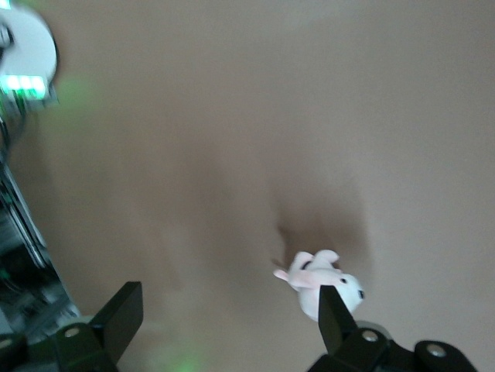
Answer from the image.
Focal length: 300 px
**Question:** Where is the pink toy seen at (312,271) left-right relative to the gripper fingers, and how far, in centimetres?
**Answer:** 12.4 cm to the right.

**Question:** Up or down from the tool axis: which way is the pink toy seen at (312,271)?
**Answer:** Down.

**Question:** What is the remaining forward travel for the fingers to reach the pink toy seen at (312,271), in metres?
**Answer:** 0.375 m.

